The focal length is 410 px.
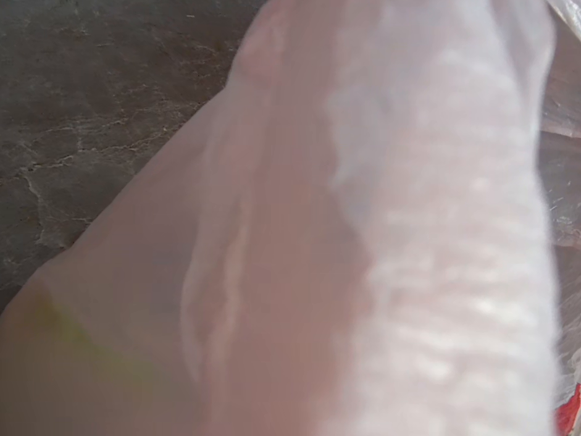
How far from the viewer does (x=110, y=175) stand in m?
0.29

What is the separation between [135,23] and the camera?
35.4 cm

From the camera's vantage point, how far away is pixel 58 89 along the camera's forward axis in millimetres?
309

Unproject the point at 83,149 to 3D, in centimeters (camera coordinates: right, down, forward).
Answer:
(-12.5, -3.7, 29.6)

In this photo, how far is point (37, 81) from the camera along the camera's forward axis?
30.6 cm

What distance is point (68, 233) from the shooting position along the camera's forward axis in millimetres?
271

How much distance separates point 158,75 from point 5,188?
126 millimetres

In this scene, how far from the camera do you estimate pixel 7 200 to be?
0.27 meters

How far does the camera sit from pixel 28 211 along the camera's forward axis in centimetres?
26.9

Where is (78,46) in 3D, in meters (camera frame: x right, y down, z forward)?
(-0.137, -0.104, 0.328)

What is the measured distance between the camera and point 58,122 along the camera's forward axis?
11.76 inches

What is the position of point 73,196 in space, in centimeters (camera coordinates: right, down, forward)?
(-12.6, -0.9, 28.1)

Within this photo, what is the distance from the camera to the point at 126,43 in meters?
0.34
